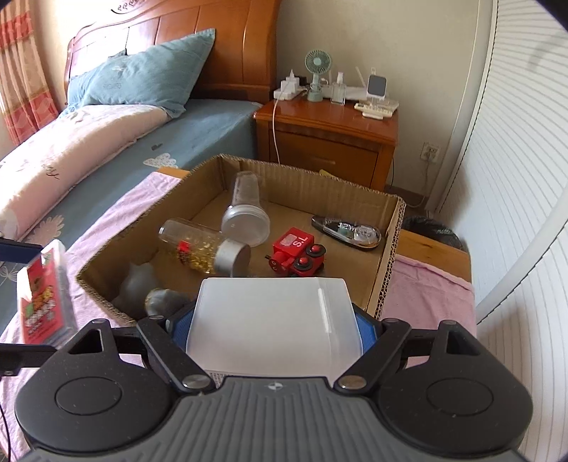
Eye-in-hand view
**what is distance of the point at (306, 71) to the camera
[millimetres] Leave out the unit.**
955

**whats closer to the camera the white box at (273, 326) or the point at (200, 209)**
white box at (273, 326)

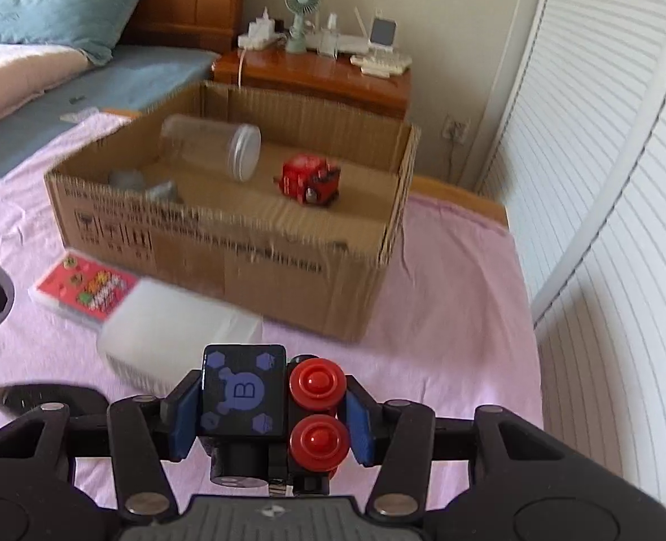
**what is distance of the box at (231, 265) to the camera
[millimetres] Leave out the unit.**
258

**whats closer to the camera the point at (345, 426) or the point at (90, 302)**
point at (345, 426)

